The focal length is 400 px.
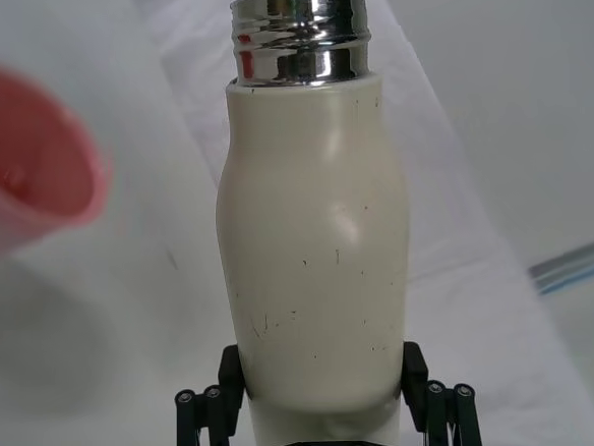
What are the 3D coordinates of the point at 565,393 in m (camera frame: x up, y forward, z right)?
(-0.210, 0.477, 0.329)

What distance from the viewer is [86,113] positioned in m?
0.345

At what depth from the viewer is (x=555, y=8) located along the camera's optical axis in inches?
24.02

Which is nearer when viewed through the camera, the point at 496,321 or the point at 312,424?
the point at 312,424

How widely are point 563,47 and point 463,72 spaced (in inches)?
6.02

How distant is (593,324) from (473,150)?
0.356 meters

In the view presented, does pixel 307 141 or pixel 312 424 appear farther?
pixel 312 424

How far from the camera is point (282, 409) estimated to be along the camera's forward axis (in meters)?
0.144

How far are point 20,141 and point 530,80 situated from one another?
69.9cm

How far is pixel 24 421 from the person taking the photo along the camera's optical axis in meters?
0.186

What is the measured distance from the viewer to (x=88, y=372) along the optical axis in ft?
0.747

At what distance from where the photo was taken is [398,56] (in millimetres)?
528

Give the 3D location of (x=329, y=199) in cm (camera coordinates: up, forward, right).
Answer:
(0.7, 11.1, 0.9)

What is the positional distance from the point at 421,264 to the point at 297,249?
43.5 cm

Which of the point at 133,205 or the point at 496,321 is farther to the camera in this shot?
the point at 496,321

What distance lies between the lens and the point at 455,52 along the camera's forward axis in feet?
2.118

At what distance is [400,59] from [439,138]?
11.9 cm

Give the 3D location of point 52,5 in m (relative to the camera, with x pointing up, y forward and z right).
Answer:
(0.201, 0.376, -0.226)

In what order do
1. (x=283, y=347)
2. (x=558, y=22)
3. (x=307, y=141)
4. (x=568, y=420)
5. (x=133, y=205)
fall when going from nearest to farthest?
(x=307, y=141)
(x=283, y=347)
(x=133, y=205)
(x=568, y=420)
(x=558, y=22)

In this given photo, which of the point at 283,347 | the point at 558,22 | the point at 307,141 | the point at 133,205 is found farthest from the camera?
the point at 558,22

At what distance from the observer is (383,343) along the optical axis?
0.138m

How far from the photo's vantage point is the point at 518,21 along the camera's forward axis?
2.040ft

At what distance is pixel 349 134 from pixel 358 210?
21 millimetres
